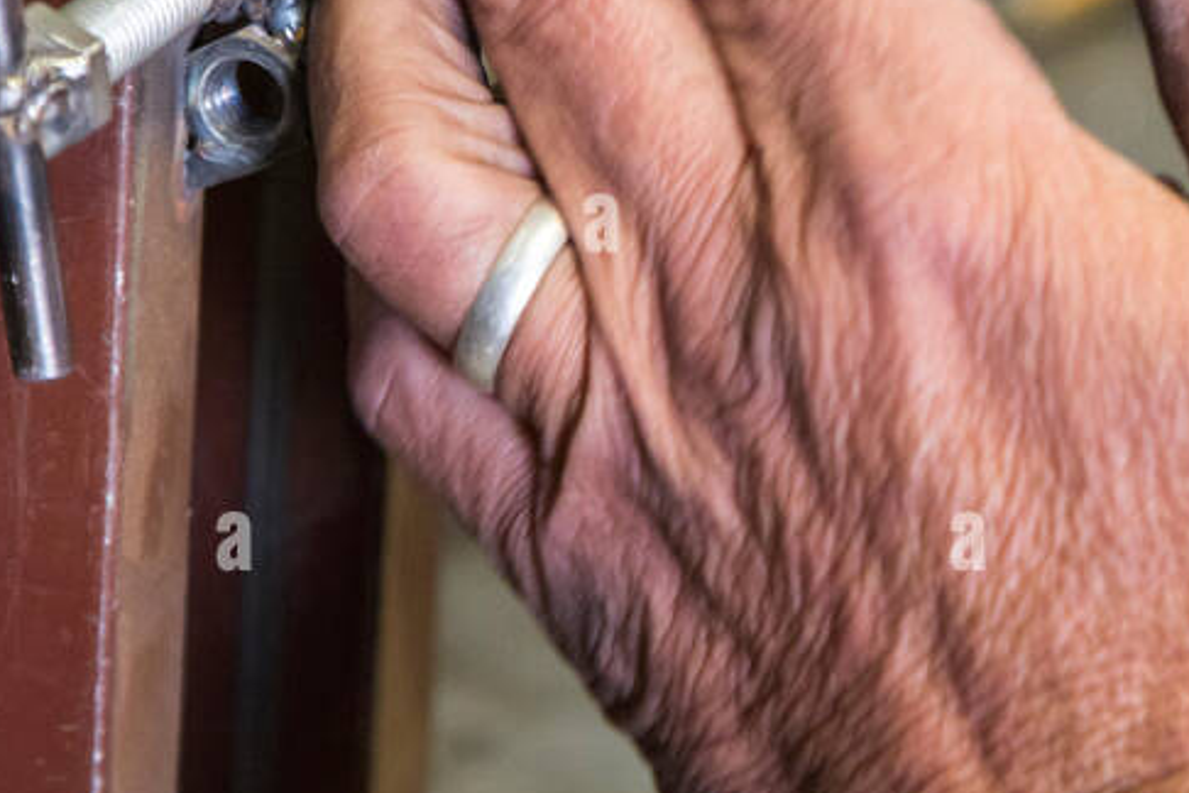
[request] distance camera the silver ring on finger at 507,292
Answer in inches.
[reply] 19.1 in
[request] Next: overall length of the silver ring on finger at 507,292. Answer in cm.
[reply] 2.2 cm
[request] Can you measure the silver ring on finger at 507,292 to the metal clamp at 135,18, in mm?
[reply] 58 mm
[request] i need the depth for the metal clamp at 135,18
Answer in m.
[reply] 0.451 m
